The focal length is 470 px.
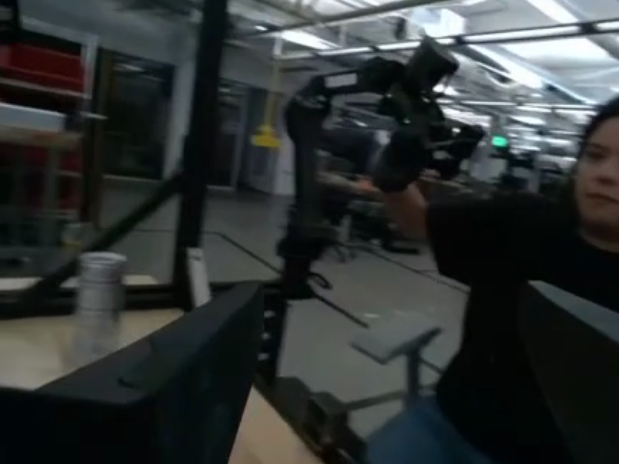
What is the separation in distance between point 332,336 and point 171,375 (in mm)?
3038

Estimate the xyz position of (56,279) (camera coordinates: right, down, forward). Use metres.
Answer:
(-0.379, 0.071, 0.745)

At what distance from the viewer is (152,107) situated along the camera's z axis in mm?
5143

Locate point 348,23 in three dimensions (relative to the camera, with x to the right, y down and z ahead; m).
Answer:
(0.432, -2.282, 5.033)

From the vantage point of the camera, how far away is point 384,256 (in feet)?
17.755

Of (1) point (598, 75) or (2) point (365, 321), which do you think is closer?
(2) point (365, 321)

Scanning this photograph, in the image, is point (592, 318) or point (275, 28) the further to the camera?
point (275, 28)

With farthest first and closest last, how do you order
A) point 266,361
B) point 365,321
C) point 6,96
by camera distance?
point 6,96 > point 365,321 > point 266,361

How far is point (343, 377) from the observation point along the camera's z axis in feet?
8.267

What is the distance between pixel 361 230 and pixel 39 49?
3595 millimetres

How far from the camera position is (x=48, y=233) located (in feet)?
10.018

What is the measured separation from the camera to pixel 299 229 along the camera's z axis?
3.114 feet

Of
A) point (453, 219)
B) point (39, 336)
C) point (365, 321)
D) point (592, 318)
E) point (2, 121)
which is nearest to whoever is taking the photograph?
point (592, 318)

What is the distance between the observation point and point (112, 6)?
15.967 feet

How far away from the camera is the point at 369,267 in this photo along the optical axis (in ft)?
15.994

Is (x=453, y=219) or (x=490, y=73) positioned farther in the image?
(x=490, y=73)

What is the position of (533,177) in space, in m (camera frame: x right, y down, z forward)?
(2.140, -0.521, 4.226)

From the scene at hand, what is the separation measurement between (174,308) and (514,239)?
59.5 centimetres

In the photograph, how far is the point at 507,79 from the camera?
5009 mm

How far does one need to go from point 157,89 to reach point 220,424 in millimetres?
5517

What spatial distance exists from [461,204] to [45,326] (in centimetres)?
66.7

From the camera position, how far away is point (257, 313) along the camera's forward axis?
0.101 meters

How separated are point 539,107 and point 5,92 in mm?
5035
